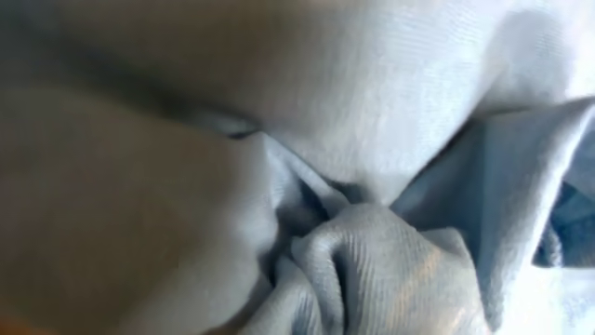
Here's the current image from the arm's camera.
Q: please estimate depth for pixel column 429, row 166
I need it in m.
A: 0.115
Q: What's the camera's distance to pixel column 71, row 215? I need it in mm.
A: 76
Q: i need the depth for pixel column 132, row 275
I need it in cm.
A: 7.5
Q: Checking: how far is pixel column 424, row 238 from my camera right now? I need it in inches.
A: 3.4
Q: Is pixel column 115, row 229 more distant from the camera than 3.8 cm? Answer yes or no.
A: Yes.
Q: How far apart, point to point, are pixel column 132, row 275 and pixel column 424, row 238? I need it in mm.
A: 79
